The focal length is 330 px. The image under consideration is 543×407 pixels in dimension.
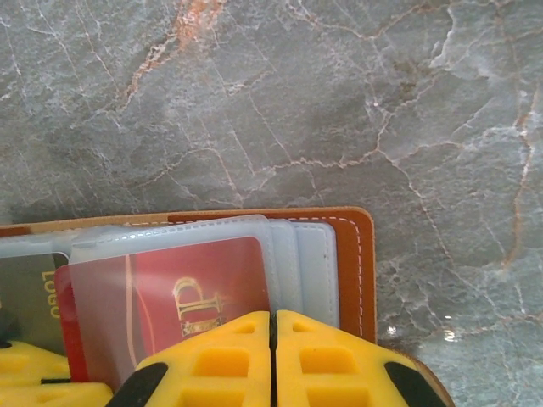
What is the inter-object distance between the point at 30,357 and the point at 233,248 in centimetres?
6.6

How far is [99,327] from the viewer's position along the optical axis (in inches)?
3.49

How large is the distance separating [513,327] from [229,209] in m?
0.082

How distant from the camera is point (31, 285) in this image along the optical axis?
0.334 feet

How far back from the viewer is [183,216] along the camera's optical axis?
0.316 ft

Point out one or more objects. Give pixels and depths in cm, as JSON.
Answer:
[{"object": "red credit card", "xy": [170, 297], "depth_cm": 9.1}]

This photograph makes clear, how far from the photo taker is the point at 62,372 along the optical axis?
9.0 cm

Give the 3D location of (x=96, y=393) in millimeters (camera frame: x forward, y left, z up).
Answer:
(82, 45, -48)

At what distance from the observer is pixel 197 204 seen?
0.099m

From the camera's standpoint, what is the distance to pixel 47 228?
3.94 inches

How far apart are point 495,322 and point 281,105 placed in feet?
0.262

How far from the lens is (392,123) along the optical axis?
82 millimetres

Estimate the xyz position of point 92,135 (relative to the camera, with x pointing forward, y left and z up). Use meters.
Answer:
(0.103, 0.057, 0.020)

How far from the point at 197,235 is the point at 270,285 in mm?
24

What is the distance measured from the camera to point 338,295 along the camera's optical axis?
0.089m

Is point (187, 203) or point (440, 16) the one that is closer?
point (440, 16)
